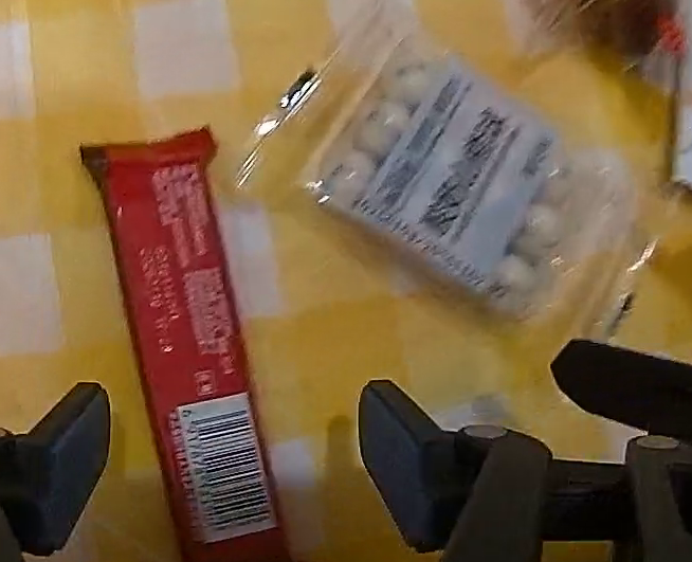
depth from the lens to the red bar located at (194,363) roughly 190 millimetres
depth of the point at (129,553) roughly 195 millimetres
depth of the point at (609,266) roughly 227 millimetres
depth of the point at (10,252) roughly 197 millimetres
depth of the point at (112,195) roughly 192 millimetres
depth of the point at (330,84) roughly 222 millimetres
